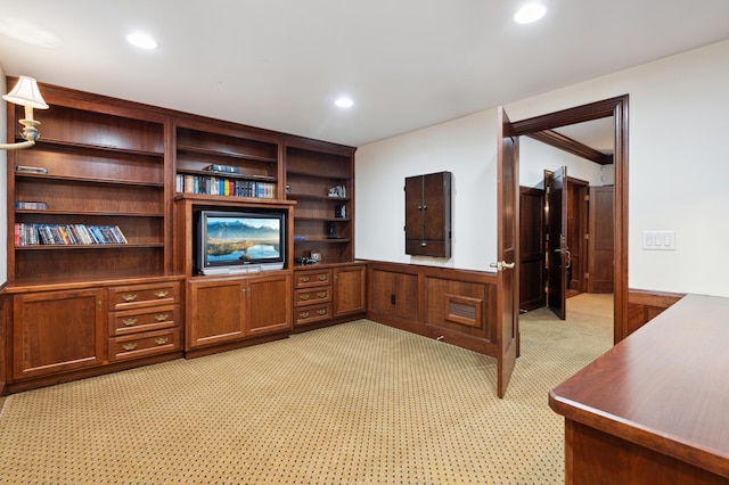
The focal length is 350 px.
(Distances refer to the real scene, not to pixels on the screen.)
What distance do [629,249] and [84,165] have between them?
184 inches

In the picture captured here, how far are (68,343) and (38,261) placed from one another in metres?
0.90

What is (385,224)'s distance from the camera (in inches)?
181

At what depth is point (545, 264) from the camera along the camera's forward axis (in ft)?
18.1

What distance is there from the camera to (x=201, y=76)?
9.00 feet

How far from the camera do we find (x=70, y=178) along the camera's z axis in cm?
310

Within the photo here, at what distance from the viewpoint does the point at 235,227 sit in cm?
372

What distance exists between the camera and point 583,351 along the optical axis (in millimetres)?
3525

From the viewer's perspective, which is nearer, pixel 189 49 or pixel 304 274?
pixel 189 49

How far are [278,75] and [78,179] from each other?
6.75 feet

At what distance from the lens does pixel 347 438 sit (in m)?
2.04

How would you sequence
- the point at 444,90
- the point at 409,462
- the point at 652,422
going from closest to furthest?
the point at 652,422 → the point at 409,462 → the point at 444,90

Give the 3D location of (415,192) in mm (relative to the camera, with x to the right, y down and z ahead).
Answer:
(589, -575, 4117)

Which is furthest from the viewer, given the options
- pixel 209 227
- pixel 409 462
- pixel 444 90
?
pixel 209 227

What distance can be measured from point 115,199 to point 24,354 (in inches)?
60.3

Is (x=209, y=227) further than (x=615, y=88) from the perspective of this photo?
Yes

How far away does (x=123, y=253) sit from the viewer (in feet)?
11.6

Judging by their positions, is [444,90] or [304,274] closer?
[444,90]

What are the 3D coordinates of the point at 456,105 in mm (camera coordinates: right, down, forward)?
(866, -1297, 3350)

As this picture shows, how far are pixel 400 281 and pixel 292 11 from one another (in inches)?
122

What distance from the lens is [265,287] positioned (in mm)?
3795

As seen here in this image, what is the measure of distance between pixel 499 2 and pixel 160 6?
5.88 feet

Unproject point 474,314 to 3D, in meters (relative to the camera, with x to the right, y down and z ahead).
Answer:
(1.10, 0.73, 3.56)
